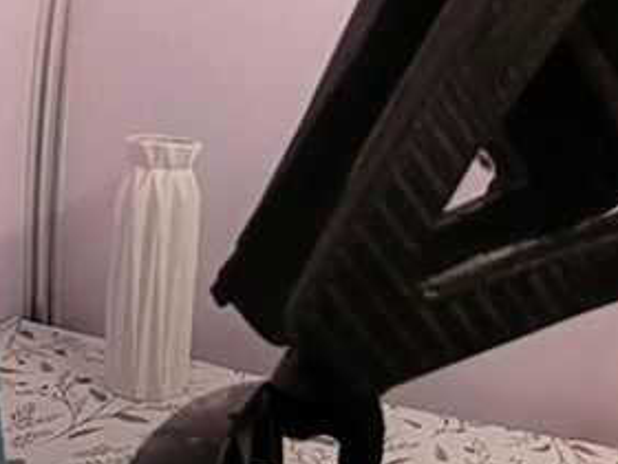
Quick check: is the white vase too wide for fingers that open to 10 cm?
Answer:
No.
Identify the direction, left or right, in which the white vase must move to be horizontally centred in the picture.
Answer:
Right.
